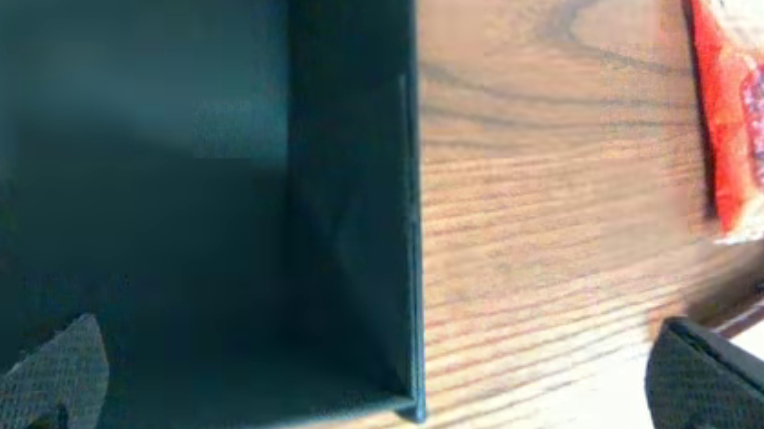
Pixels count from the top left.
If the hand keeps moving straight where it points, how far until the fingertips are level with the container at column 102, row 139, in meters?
Roughly 0.091 meters
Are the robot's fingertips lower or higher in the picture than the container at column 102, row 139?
Lower
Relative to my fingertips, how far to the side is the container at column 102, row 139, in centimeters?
Left by 8.2 centimeters
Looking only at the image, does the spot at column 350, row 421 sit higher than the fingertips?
No
